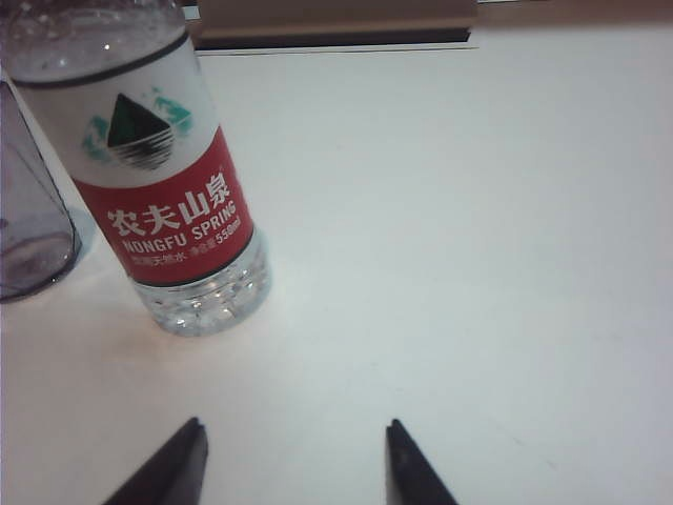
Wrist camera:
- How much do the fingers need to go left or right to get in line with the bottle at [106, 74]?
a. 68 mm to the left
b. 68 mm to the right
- a
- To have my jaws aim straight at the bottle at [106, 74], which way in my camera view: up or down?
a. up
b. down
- a
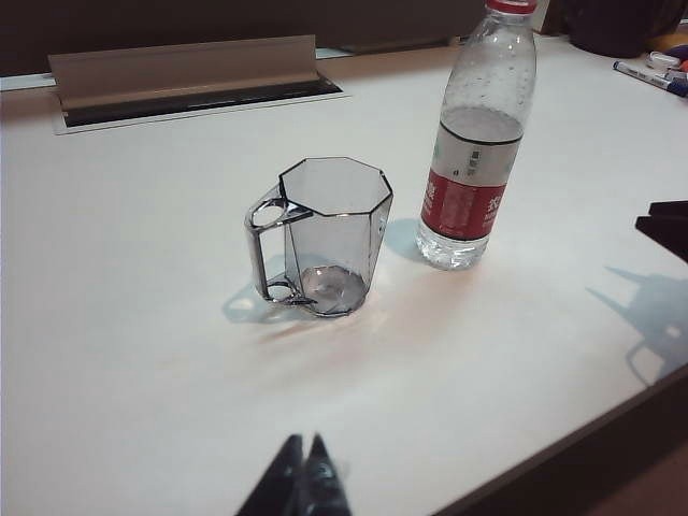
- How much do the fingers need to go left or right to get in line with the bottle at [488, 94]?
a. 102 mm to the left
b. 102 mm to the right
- b
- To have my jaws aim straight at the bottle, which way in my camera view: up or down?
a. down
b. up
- b
